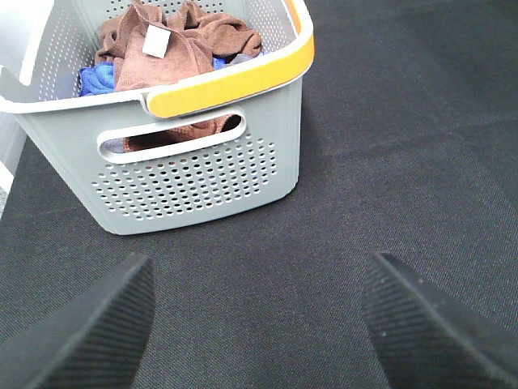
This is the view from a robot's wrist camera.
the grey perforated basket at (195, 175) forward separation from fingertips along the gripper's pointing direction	248 mm
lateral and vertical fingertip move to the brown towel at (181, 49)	87 mm to the left and 44 mm up
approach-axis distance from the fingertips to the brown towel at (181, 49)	416 mm
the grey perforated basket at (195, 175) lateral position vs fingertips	55 mm to the left
